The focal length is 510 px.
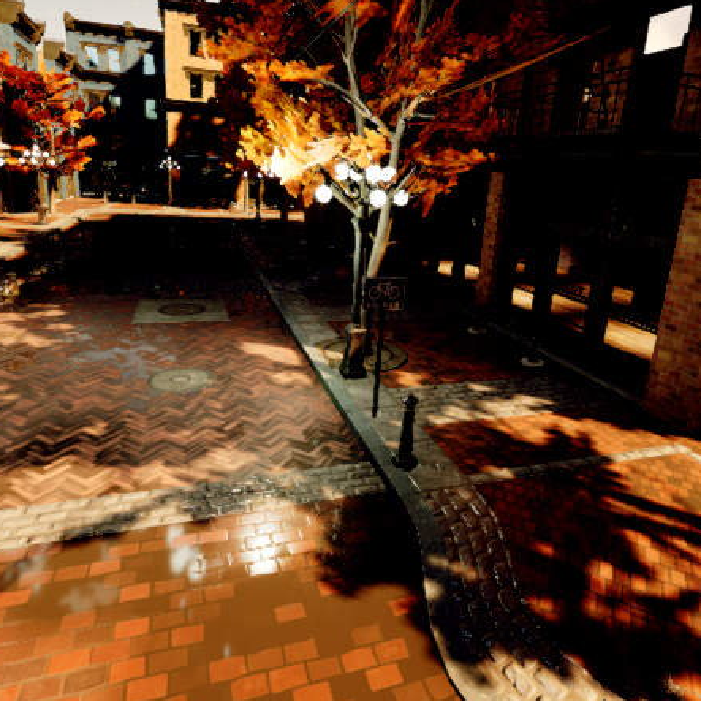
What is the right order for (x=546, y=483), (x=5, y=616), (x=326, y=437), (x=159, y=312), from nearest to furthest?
1. (x=5, y=616)
2. (x=546, y=483)
3. (x=326, y=437)
4. (x=159, y=312)

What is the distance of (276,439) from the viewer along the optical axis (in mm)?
6800

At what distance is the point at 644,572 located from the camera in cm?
475

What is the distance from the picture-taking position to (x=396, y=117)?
9.21m

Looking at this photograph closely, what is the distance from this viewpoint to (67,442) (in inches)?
254

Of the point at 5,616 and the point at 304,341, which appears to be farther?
the point at 304,341

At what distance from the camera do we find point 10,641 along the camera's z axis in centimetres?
393

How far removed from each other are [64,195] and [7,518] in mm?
40630

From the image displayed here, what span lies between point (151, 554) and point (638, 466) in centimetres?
563

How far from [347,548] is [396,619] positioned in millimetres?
863

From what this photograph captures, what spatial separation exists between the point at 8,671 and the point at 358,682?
7.80 ft

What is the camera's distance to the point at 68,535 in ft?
16.2

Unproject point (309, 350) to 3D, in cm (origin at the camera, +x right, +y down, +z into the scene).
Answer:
(-77, -5, 959)

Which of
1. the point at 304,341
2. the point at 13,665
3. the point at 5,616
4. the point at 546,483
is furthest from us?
the point at 304,341

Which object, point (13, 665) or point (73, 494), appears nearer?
point (13, 665)

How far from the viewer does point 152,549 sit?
15.9 ft

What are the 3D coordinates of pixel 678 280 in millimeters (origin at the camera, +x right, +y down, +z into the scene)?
(4703, -1026, 7140)

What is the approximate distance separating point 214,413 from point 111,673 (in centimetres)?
386

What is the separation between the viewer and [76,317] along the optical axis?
11229 mm

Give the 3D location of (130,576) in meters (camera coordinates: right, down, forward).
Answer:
(-1.86, 1.88, 4.53)

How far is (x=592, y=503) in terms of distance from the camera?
5.62 m

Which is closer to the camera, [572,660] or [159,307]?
[572,660]

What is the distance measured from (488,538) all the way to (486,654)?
3.86 ft
